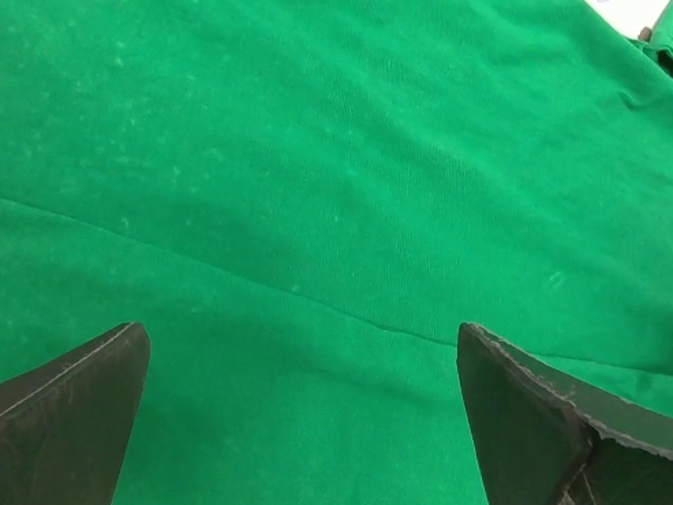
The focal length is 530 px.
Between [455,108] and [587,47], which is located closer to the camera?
[455,108]

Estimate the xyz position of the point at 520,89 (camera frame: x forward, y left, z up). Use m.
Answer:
(0.303, -0.105, 0.093)

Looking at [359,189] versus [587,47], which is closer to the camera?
[359,189]

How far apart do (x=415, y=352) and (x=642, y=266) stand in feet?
0.579

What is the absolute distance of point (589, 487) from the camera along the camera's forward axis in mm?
77

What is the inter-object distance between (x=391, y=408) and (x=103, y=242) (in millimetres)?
133

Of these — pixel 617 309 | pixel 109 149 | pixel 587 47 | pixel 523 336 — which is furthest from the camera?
pixel 587 47

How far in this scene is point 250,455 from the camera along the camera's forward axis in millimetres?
197

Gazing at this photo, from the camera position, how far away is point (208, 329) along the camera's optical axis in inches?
7.82

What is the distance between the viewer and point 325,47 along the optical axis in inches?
9.73

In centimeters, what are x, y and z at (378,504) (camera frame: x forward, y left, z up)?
(21.6, -1.7, -10.2)

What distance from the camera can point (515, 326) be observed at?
268mm

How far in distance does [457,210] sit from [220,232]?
0.120 metres

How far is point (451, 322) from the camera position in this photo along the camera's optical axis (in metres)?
0.250

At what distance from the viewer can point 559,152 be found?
308mm

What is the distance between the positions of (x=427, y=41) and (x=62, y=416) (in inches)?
9.78

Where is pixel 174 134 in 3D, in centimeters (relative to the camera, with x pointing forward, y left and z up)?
(20.7, 6.4, 4.6)

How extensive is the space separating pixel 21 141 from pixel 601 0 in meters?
0.367

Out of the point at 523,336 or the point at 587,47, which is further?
the point at 587,47

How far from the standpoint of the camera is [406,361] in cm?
23.5

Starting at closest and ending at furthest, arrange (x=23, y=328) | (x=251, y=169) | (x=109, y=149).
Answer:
(x=23, y=328) → (x=109, y=149) → (x=251, y=169)

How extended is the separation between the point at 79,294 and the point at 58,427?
93 mm

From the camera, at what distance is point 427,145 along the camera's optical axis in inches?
10.38
